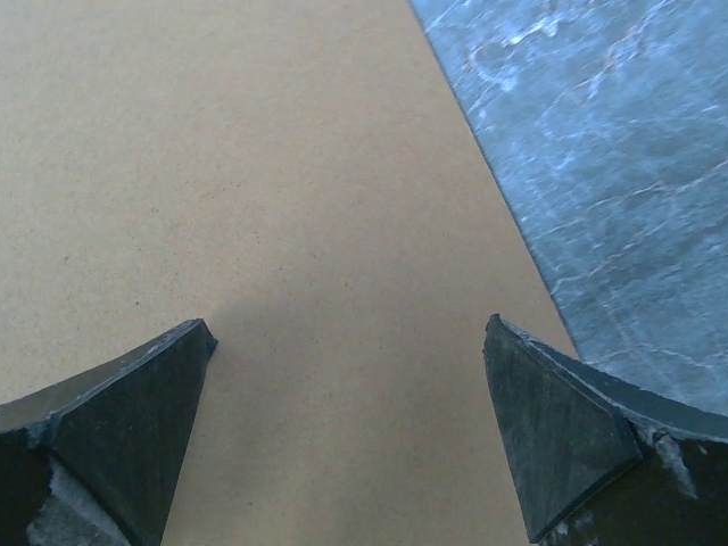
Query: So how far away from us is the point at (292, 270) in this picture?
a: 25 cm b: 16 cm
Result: b
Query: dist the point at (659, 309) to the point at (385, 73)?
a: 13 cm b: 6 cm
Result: a
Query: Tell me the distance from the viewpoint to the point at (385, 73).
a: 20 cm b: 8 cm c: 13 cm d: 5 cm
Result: a
